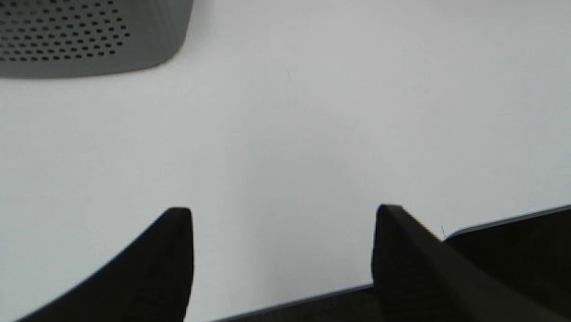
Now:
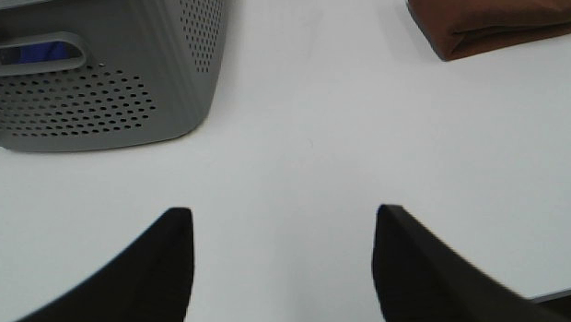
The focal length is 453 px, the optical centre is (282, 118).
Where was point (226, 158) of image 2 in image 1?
[204, 87]
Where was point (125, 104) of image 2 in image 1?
[99, 30]
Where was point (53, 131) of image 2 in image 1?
[22, 56]
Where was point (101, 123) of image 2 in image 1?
[73, 49]
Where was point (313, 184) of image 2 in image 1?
[292, 116]
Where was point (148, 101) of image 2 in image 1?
[123, 27]
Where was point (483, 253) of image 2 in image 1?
[448, 181]
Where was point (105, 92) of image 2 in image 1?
[77, 17]
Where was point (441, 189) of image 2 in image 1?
[413, 122]
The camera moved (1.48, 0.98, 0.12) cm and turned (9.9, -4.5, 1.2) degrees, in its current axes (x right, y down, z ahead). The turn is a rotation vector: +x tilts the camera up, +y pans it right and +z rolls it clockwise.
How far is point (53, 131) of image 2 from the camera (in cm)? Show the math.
Same point in image 1: (22, 56)
Lens distortion: small
With the camera's turn undone = (22, 56) rotated by (-9.9, 4.5, -1.2) degrees = (69, 140)
Parallax in x = 69 - 53 = 16 px
Pixels from centre = 69 - 282 = -213 px
Depth = (focal length * move right - pixels from centre * move ahead) / parallax = (453 * 1.48 - (-213) * 0.12) / 16 = (670.44 - (-25.56)) / 16 = 696 / 16 = 43.5 cm
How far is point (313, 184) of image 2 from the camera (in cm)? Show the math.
Same point in image 1: (292, 116)
Lens distortion: small
With the camera's turn undone = (292, 116) rotated by (-9.9, 4.5, -1.2) degrees = (329, 195)
Parallax in x = 329 - 313 = 16 px
Pixels from centre = 329 - 282 = 47 px
Depth = (focal length * move right - pixels from centre * move ahead) / parallax = (453 * 1.48 - 47 * 0.12) / 16 = (670.44 - 5.64) / 16 = 664.8 / 16 = 41.5 cm
